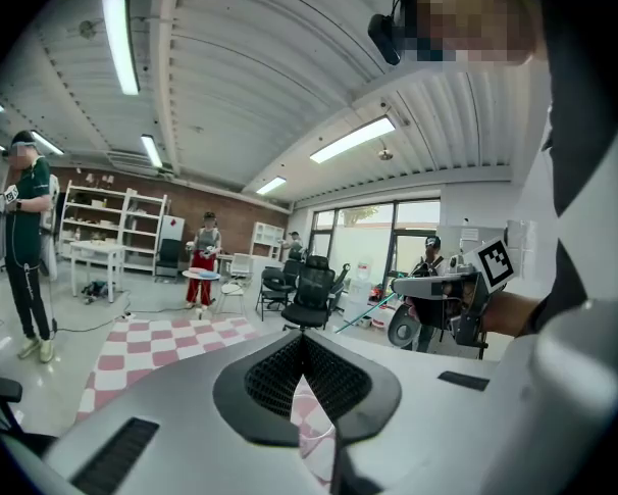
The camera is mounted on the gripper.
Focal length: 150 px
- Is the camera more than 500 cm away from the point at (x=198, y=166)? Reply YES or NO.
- NO.
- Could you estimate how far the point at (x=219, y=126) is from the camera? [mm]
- Roughly 1876 mm from the viewpoint.
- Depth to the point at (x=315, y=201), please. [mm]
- Depth: 4313 mm.
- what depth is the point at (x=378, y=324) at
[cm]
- Looks like 249.0 cm.
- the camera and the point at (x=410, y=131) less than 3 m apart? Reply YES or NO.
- YES.
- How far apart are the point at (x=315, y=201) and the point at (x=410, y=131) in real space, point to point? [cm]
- Best guess: 299.3 cm.
